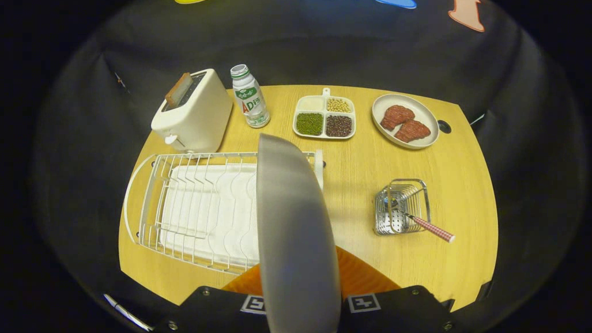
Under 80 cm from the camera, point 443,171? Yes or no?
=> Yes.
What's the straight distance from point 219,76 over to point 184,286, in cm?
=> 73.8 cm
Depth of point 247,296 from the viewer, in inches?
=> 2.5 in.
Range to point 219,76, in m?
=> 0.569 m, roughly.
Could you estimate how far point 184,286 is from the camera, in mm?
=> The depth is 295 mm.
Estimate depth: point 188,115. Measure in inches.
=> That's 12.5 in.
